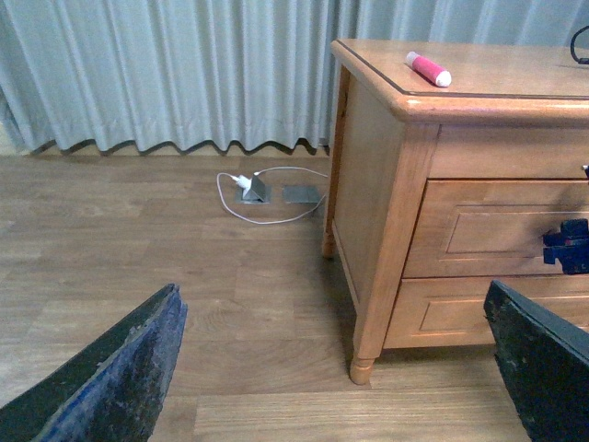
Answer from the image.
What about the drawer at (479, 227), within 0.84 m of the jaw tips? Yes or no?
Yes

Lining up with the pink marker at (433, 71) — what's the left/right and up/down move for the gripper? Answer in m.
Right: 0.138 m and up: 0.015 m

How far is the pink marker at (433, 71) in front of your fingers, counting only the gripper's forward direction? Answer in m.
0.340 m

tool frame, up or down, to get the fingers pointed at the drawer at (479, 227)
Down

